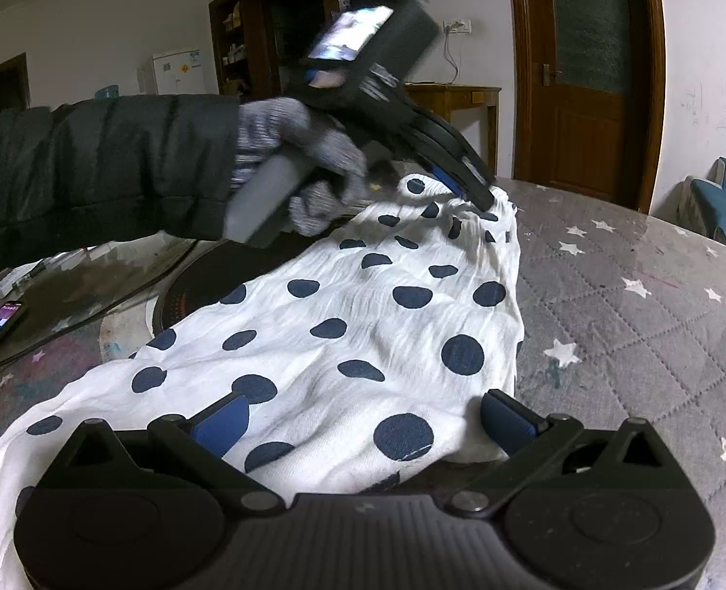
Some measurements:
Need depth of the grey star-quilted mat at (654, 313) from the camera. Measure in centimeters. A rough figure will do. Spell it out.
Twenty centimetres.
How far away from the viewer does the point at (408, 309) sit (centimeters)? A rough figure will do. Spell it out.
Twenty centimetres.
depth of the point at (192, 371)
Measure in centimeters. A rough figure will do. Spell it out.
Seventeen centimetres.
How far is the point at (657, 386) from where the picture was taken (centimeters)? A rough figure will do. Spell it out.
Fifteen centimetres.
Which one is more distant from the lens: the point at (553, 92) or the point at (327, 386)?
The point at (553, 92).
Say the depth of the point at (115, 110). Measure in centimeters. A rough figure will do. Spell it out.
Seventeen centimetres.
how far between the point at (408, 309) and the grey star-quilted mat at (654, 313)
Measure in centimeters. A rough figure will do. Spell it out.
Nineteen centimetres.
